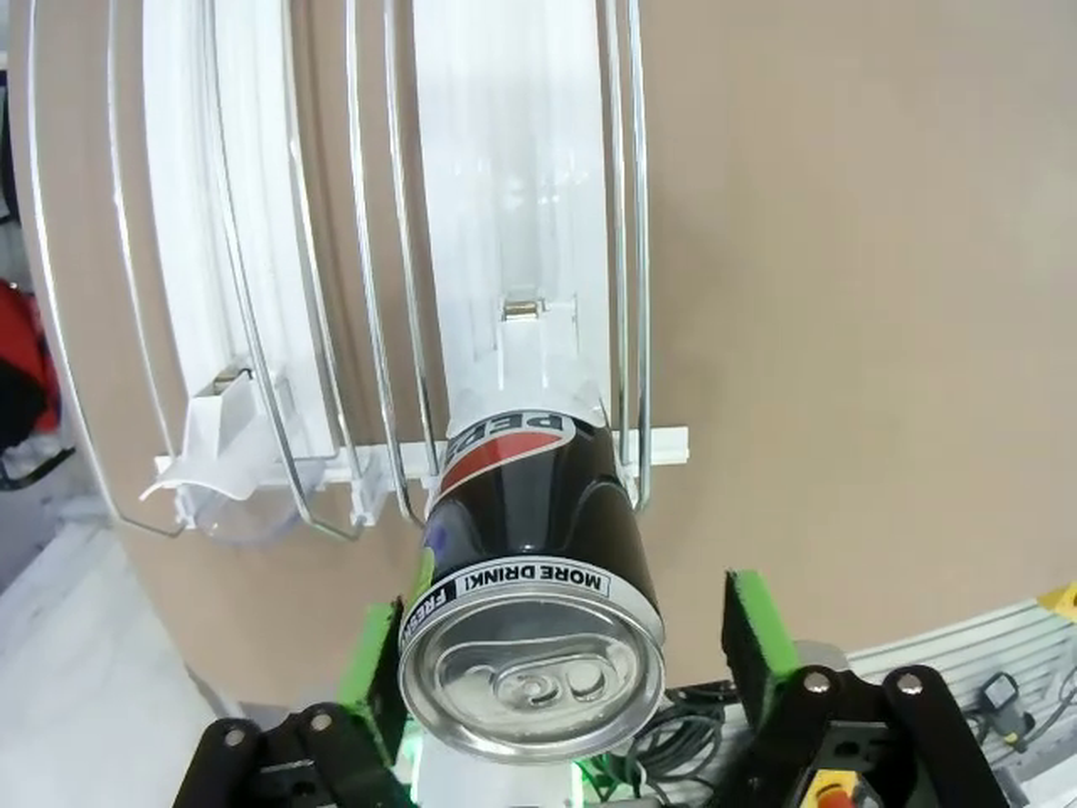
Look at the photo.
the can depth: 11 cm
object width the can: 5 cm
